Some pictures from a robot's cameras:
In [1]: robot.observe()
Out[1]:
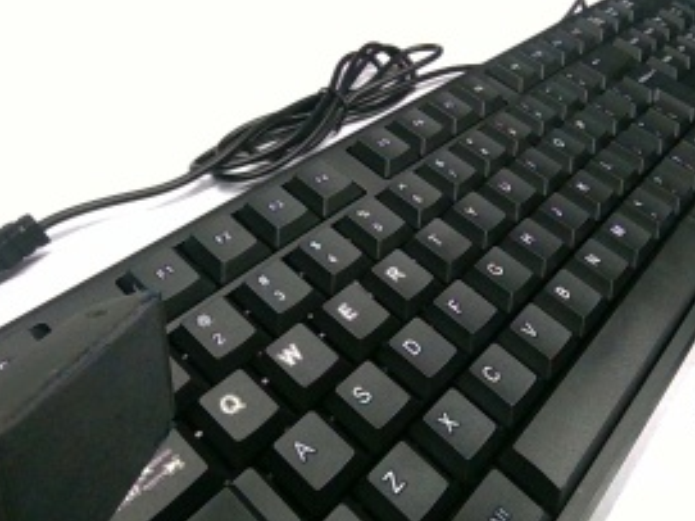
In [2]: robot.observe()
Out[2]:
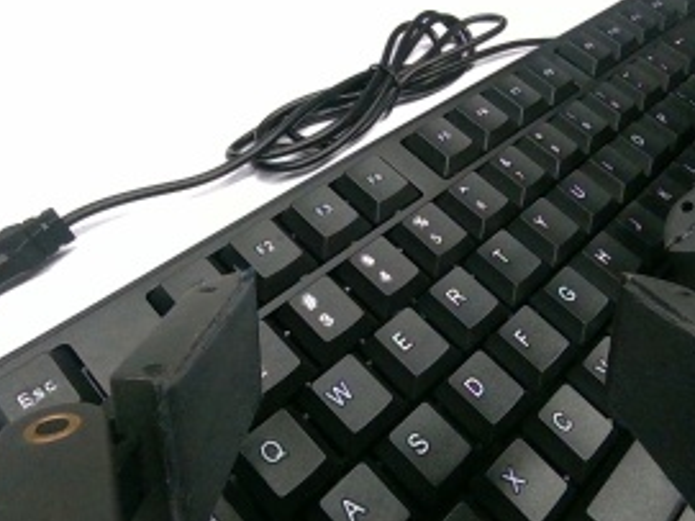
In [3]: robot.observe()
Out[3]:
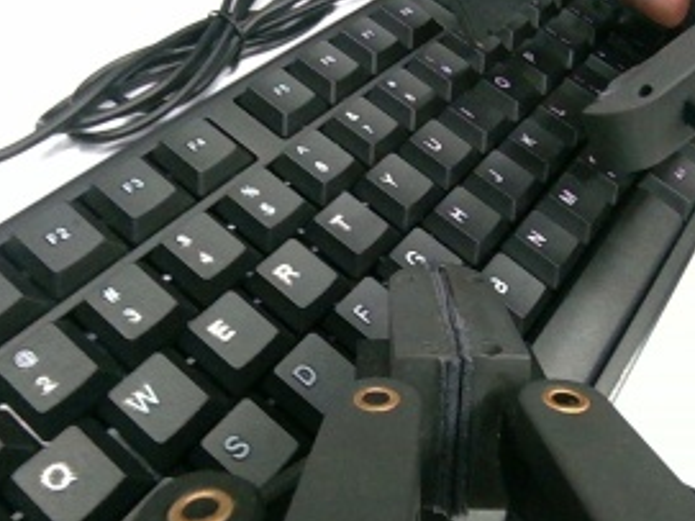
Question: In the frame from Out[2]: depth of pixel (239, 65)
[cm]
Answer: Pixel (239, 65) sits about 21.6 centimeters away.

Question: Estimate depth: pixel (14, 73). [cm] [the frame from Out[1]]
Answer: Looks like 23.4 centimeters.

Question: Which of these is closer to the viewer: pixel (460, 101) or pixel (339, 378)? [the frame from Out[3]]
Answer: I'd say pixel (339, 378).

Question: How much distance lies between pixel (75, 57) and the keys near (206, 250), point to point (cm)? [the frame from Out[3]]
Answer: approx 10.0 centimeters

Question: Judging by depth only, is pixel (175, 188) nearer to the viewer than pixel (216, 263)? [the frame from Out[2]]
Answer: no

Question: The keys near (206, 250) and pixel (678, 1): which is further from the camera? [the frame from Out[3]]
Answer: pixel (678, 1)

